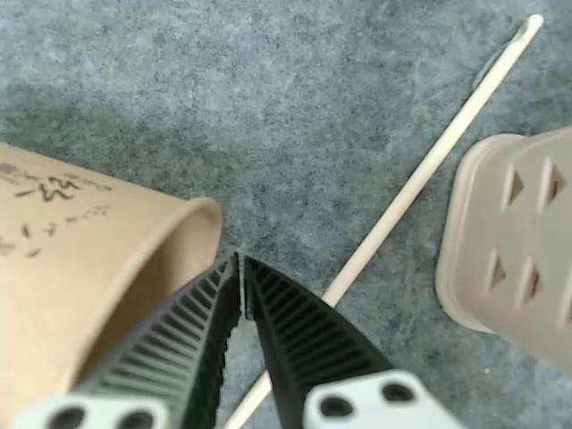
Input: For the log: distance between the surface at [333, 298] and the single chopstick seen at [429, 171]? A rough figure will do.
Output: Around 0.06 m.
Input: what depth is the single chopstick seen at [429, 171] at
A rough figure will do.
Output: Somewhere near 0.15 m.
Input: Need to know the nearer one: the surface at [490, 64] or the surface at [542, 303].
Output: Should be the surface at [542, 303].
